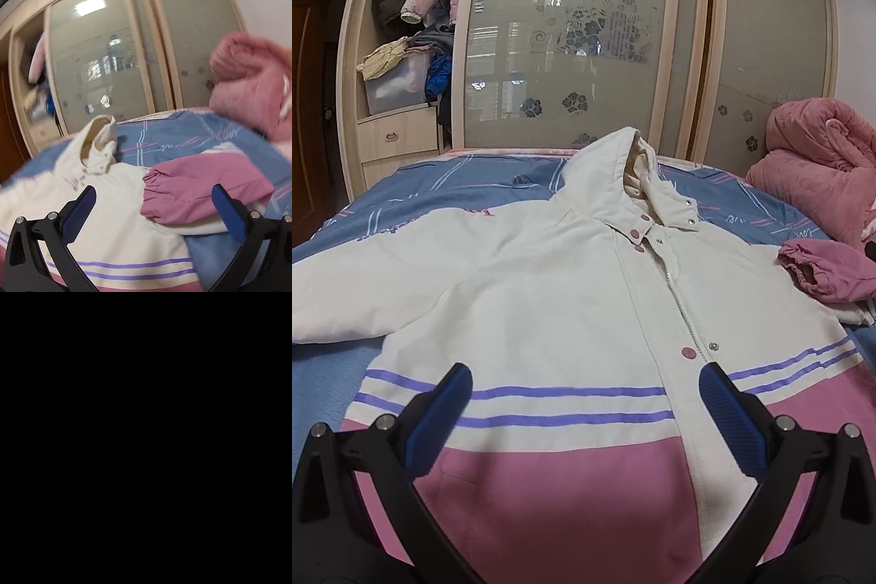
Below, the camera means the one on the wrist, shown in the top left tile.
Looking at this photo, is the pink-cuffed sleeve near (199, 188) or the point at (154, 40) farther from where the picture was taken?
point at (154, 40)
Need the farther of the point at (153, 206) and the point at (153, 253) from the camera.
point at (153, 206)
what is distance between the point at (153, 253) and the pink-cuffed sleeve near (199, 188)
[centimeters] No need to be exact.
11
